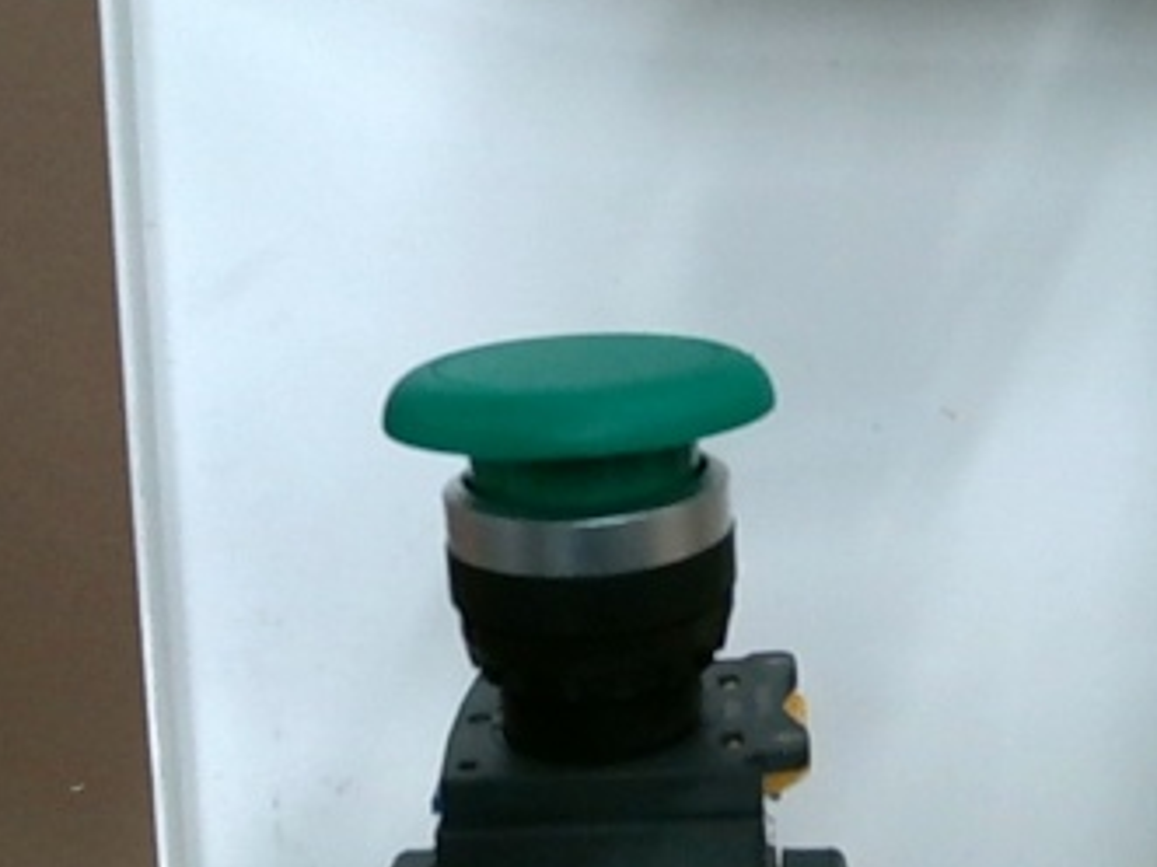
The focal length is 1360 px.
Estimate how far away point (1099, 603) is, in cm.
25.3
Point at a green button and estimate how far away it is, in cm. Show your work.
Pixel: (578, 424)
Endpoints: (397, 438), (767, 412)
Apparent size = sqrt((767 - 397)^2 + (438 - 412)^2) = 371 px
Physical size: about 3.7 cm
Distance = focal length * physical size / apparent size = 1360 * 3.7 / 371 = 13.6 cm
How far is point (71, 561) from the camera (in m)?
0.30
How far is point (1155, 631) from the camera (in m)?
0.26
